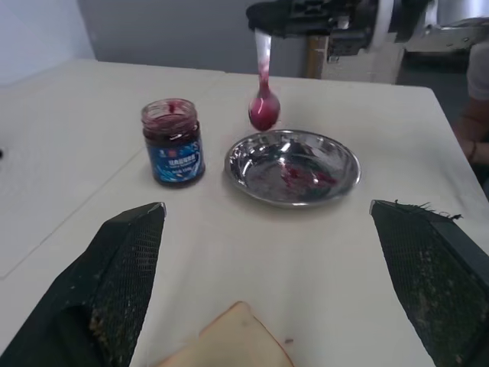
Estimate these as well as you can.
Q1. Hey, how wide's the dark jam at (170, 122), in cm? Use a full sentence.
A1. From the image, the width of the dark jam at (170, 122) is estimated at 5.3cm.

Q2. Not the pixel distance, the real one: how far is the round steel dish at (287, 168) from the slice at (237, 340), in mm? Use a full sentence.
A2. A string stretched from the round steel dish at (287, 168) to the slice at (237, 340) would measure 205mm.

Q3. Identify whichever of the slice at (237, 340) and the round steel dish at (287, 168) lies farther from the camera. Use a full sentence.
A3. As for the slice at (237, 340) and the round steel dish at (287, 168), the farther away is the round steel dish.

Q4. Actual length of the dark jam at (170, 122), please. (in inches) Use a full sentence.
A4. The longest side of the dark jam at (170, 122) is approximately 3.5in.

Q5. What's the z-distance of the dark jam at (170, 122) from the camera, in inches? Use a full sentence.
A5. The camera sees the dark jam at (170, 122) at a depth of 11.0in.

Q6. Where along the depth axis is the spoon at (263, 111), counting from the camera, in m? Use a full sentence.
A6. The distance between the lens and the spoon at (263, 111) is 0.281m.

